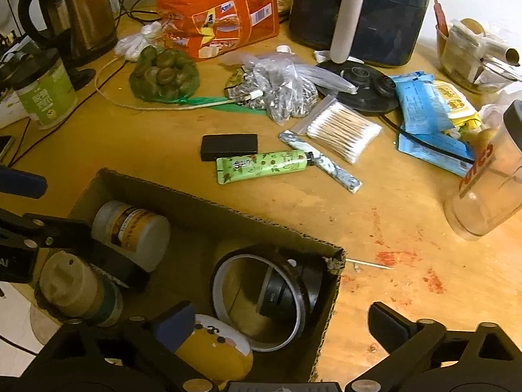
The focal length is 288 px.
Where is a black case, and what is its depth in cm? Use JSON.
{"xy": [230, 147], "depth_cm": 31.9}
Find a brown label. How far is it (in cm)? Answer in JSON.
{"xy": [132, 228], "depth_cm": 21.7}
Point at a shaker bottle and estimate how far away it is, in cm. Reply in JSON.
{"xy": [515, 166], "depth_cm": 19.6}
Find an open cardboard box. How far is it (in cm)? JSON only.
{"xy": [208, 207], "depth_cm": 21.8}
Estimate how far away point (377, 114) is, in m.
0.376
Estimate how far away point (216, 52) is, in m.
0.421
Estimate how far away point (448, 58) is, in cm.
44.8
